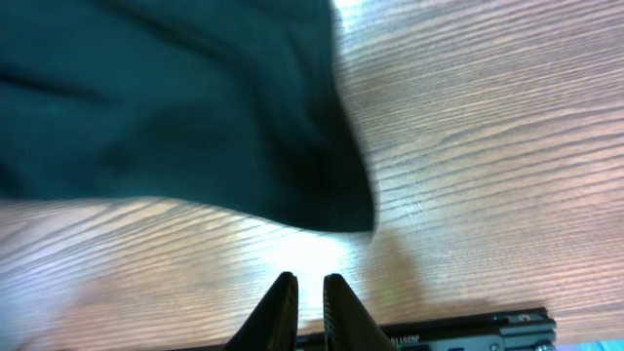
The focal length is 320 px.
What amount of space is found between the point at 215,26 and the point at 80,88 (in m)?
0.128

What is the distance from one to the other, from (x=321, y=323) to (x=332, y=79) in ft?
0.839

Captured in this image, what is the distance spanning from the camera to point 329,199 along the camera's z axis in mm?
283

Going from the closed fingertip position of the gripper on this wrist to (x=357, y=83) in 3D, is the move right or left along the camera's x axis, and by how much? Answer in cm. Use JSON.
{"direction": "right", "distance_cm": 3.7}

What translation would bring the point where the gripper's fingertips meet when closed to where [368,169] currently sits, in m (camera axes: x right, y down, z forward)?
(0.050, -0.039, 0.173)

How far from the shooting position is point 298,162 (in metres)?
0.270

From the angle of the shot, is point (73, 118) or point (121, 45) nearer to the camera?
point (121, 45)

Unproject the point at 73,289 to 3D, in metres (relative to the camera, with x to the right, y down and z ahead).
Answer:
(-0.269, 0.131, 0.357)

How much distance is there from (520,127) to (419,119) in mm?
78

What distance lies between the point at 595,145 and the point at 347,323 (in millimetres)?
287

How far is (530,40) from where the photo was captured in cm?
21.8

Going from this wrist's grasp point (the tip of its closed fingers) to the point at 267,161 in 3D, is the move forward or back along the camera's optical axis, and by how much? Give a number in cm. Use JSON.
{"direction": "forward", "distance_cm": 17.6}

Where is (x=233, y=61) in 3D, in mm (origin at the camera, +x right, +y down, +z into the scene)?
(-57, -85, 238)

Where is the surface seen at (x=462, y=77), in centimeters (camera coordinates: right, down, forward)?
(11.3, -7.1, 23.2)

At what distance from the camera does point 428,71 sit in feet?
0.761

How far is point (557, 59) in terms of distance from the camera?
0.221m

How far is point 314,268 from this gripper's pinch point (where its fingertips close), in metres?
0.231

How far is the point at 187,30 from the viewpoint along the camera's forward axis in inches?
9.13

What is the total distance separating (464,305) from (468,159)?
164mm

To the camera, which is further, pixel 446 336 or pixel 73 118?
pixel 446 336

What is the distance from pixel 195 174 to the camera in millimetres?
280

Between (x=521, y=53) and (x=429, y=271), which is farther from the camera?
(x=429, y=271)

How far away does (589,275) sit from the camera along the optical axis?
29.5cm

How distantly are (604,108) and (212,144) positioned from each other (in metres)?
0.305

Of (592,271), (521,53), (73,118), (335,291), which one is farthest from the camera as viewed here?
(592,271)

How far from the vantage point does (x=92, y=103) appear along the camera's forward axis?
26.1 centimetres

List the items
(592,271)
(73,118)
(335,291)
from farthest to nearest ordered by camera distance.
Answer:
(592,271) → (73,118) → (335,291)
